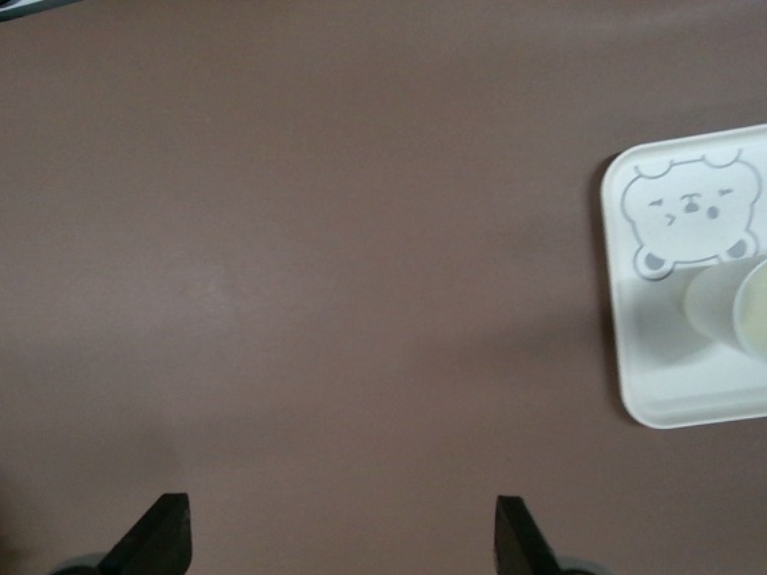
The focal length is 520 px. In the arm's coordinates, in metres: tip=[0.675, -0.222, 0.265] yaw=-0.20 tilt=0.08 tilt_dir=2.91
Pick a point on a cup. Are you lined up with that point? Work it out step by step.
Cup: pixel (740, 302)
Where the gripper would land: (387, 373)
Gap right in the picture ≈ 0.233 m
Gap up in the picture ≈ 0.058 m
Picture right, in the arm's axes = (cos(yaw), sin(yaw)) = (cos(-0.20), sin(-0.20)) = (0.980, -0.199)
Picture up, in the arm's axes = (-sin(yaw), cos(yaw)) = (0.199, 0.980)
Move = gap right × picture right + gap up × picture up = 0.233 × (0.980, -0.199) + 0.058 × (0.199, 0.980) = (0.240, 0.010) m
Goal = tip + move = (0.675, -0.222) + (0.240, 0.010) = (0.915, -0.212) m
Length of the move = √(0.240² + 0.010²) = 0.240 m
Lined up (within 0.02 m)? 0.240 ≥ 0.02, so no
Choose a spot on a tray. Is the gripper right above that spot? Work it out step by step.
Tray: pixel (696, 201)
Where the gripper would land: (387, 373)
Gap right in the picture ≈ 0.240 m
Gap up in the picture ≈ 0.132 m
Picture right, in the arm's axes = (cos(yaw), sin(yaw)) = (cos(-0.20), sin(-0.20)) = (0.980, -0.199)
Picture up, in the arm's axes = (-sin(yaw), cos(yaw)) = (0.199, 0.980)
Move = gap right × picture right + gap up × picture up = 0.240 × (0.980, -0.199) + 0.132 × (0.199, 0.980) = (0.261, 0.082) m
Goal = tip + move = (0.675, -0.222) + (0.261, 0.082) = (0.936, -0.140) m
Length of the move = √(0.261² + 0.082²) = 0.274 m
Lined up (within 0.02 m)? 0.274 ≥ 0.02, so no
